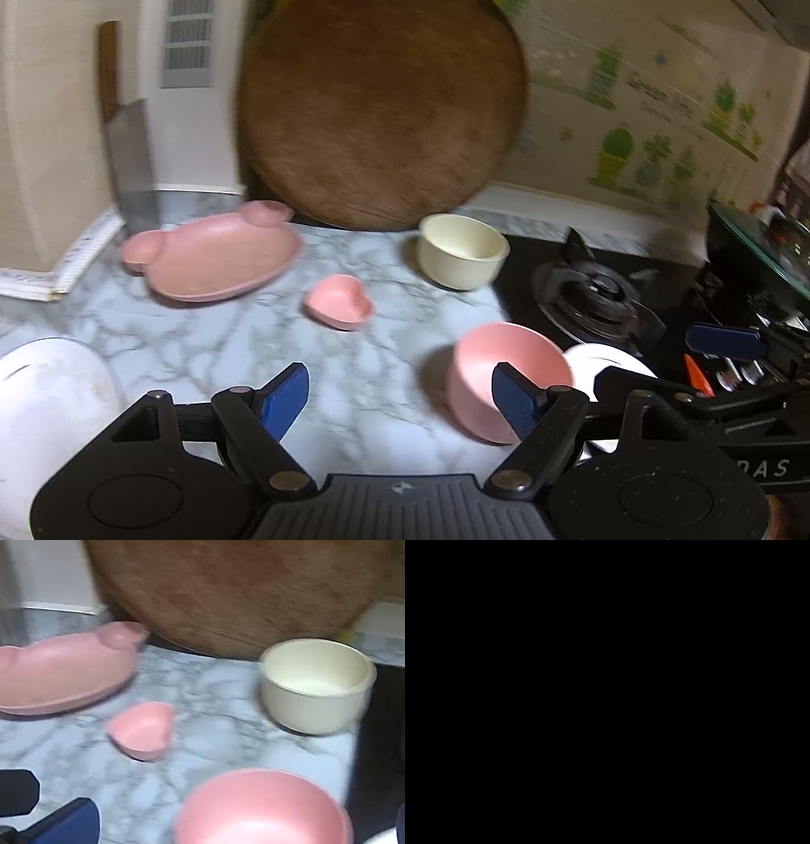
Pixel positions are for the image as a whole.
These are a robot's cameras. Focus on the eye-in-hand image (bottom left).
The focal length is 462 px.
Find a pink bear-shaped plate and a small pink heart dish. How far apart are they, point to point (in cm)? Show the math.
Pink bear-shaped plate: pixel (56, 674), depth: about 54.4 cm
Small pink heart dish: pixel (142, 733), depth: about 45.1 cm
Difference in the image plane: about 15.1 cm
Depth difference = 54.4 - 45.1 = 9.3 cm
Straight-line distance = sqrt(difference in the image plane^2 + depth difference^2) = sqrt(15.1^2 + 9.3^2) = 17.7 cm
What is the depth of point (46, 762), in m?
0.42
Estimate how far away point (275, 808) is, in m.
0.34
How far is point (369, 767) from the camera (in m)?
0.41
